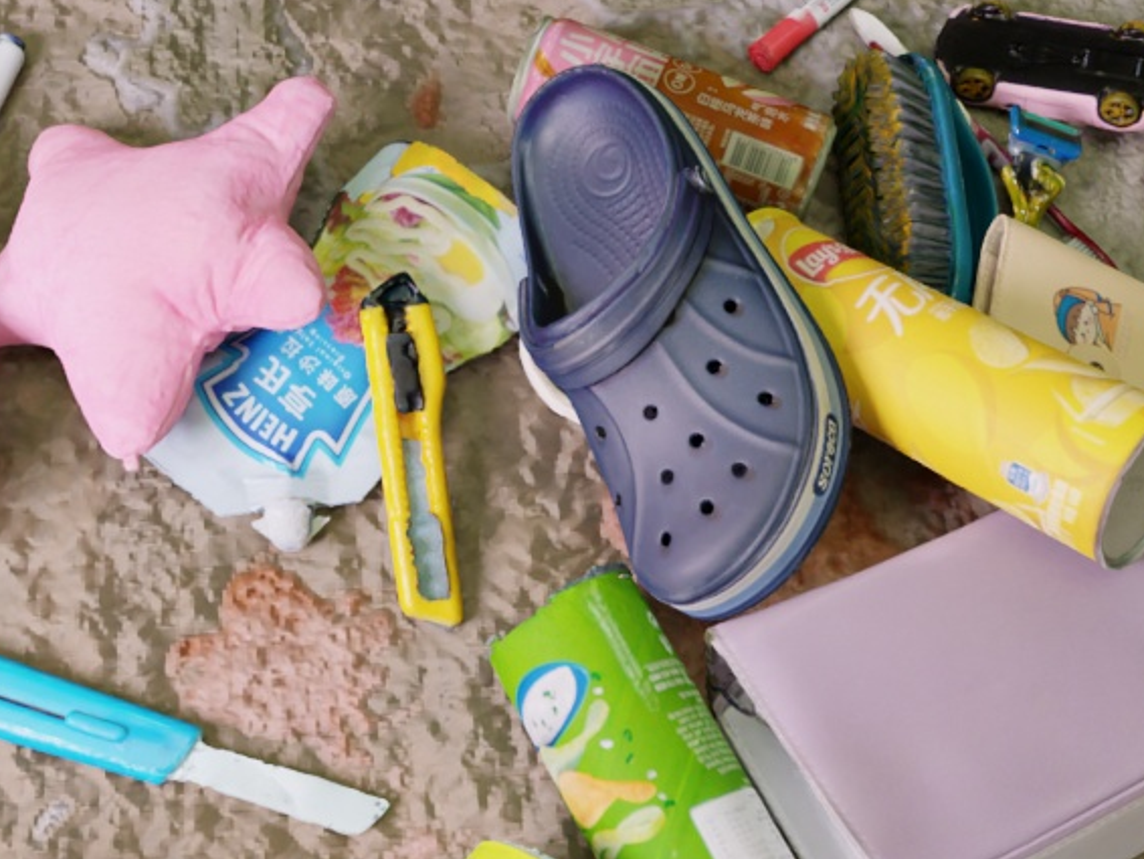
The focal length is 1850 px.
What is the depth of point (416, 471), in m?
0.78
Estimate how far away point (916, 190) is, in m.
0.84
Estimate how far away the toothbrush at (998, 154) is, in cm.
90.4
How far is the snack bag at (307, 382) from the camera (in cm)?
81.7
